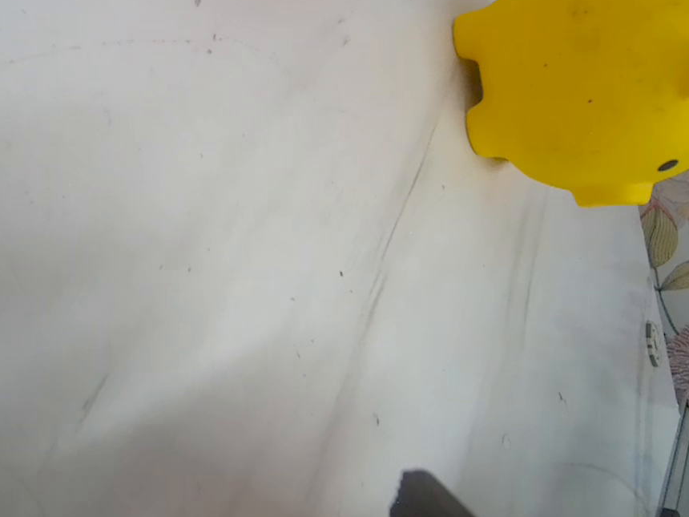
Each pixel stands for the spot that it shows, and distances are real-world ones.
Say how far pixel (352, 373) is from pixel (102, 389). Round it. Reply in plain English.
approx 4 in
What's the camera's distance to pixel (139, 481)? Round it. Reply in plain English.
5 in, roughly.
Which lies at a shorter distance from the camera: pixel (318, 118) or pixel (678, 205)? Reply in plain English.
Looks like pixel (318, 118).
